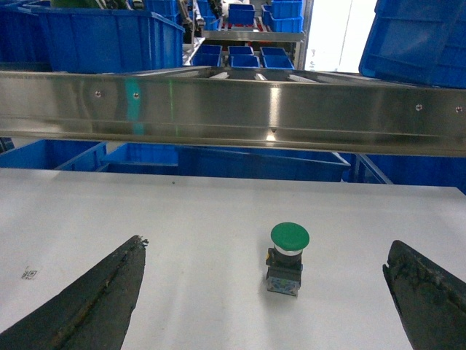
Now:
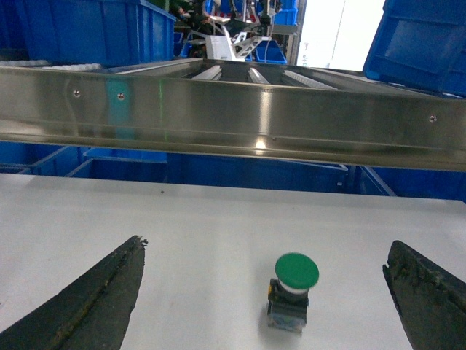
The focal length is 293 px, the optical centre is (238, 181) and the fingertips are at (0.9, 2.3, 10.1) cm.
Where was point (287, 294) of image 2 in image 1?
[282, 258]
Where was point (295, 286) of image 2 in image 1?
[289, 248]
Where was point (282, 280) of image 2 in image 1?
[277, 244]
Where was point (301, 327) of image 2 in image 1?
[296, 289]
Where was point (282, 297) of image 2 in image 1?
[278, 261]
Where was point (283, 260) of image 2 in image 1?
[278, 229]
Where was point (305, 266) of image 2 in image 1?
[297, 231]
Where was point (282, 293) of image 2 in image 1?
[278, 257]
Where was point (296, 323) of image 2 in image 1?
[292, 286]
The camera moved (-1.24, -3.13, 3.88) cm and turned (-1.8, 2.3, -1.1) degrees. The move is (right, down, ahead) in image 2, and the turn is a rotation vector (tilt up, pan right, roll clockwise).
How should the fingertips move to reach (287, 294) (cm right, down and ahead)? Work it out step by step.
In image 1: (282, 258)
Lens distortion: small
Corrected for the turn = (282, 258) rotated by (1.8, -2.3, 1.1) degrees = (268, 249)
Disparity in y = 249 − 294 = -45 px
Pixels from centre = 249 − 181 = 68 px
Depth = (focal length × move down − pixels from centre × move ahead) / disparity = (293 × (-3.13) − 68 × 3.88) / (-45) = (-917.09 − 263.84) / (-45) = -1180.93 / (-45) = 26.2 cm
Right of the camera ≈ 4.5 cm
Down from the camera ≈ 10.3 cm
Offset = (right, down, depth) − fingertips = (4.5, 10.3, 26.2) − (0.9, 2.3, 10.1) = (3.6, 8.0, 16.1) cm
Is that point where the fingertips would close? no
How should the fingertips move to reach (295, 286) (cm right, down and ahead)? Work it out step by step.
In image 1: (289, 248)
Lens distortion: small
Corrected for the turn = (289, 248) rotated by (1.8, -2.3, 1.1) degrees = (275, 239)
Disparity in y = 239 − 286 = -47 px
Pixels from centre = 239 − 181 = 58 px
Depth = (focal length × move down − pixels from centre × move ahead) / disparity = (293 × (-3.13) − 58 × 3.88) / (-47) = (-917.09 − 225.04) / (-47) = -1142.13 / (-47) = 24.3 cm
Right of the camera = (x − centre x) × depth / focal length = (295 − 238) × 24.3 / 293 = 4.7 cm
Down from the camera = (y − centre y) × depth / focal length = (286 − 181) × 24.3 / 293 = 8.7 cm
Offset = (right, down, depth) − fingertips = (4.7, 8.7, 24.3) − (0.9, 2.3, 10.1) = (3.8, 6.4, 14.2) cm
Is that point where the fingertips would close? no
